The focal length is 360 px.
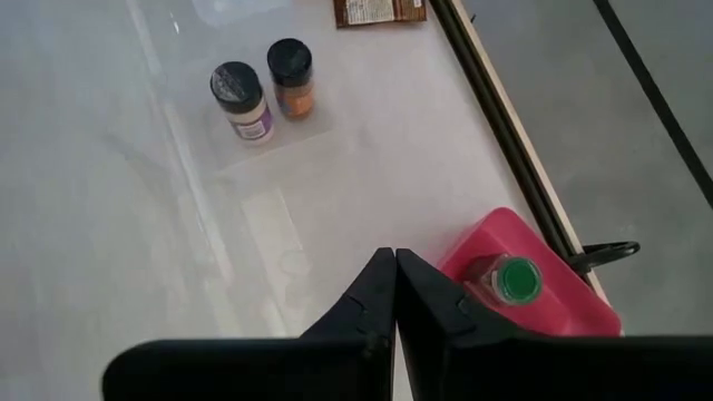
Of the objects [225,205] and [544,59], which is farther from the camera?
[544,59]

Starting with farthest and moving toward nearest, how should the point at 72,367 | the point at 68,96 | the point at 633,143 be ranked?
the point at 633,143
the point at 68,96
the point at 72,367

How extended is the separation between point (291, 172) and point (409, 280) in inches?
14.94

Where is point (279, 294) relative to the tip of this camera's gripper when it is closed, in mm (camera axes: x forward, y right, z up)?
(305, -106, -89)

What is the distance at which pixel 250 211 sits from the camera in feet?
1.41

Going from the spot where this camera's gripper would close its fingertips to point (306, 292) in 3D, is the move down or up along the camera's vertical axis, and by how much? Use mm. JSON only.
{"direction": "down", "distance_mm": 87}

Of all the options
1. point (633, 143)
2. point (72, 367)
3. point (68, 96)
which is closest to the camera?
point (72, 367)

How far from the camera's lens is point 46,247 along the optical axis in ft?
1.29

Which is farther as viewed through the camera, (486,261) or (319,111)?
(319,111)

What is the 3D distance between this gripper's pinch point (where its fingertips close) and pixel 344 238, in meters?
0.33

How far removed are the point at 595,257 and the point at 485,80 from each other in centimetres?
26.4

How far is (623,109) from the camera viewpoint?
1.54m

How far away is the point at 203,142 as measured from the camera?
1.443 feet

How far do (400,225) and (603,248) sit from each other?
256 millimetres

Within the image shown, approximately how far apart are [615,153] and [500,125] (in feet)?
4.39

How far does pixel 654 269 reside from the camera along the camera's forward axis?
1.41 metres

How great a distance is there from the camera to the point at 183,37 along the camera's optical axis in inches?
18.33

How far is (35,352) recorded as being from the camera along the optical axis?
373 millimetres

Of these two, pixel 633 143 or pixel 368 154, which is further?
pixel 633 143

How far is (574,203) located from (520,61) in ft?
2.08

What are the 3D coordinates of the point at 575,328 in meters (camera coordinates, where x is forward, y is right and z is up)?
(0.437, 0.259, -0.155)

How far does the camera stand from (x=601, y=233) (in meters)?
1.41

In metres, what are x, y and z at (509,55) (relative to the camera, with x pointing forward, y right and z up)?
(1.533, 0.627, 0.623)

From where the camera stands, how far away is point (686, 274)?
141.4 cm

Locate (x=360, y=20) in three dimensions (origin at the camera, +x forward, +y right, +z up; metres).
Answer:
(0.490, -0.003, 0.246)

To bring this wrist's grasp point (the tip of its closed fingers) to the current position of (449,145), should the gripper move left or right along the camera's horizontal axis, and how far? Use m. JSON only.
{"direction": "right", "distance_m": 0.104}

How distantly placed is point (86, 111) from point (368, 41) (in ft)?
1.19
